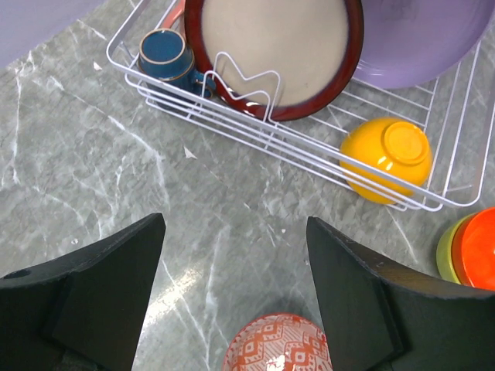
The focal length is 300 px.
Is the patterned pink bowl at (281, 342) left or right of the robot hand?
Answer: Right, no doubt.
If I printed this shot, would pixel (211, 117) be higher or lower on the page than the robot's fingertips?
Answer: Pixel (211, 117) is higher in the shot.
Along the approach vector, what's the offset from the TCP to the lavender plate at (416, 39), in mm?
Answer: Roughly 307 mm.
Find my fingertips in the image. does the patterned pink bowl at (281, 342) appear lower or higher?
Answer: In the image, the patterned pink bowl at (281, 342) appears lower than the fingertips.
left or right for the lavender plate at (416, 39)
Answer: It's right for the lavender plate at (416, 39).
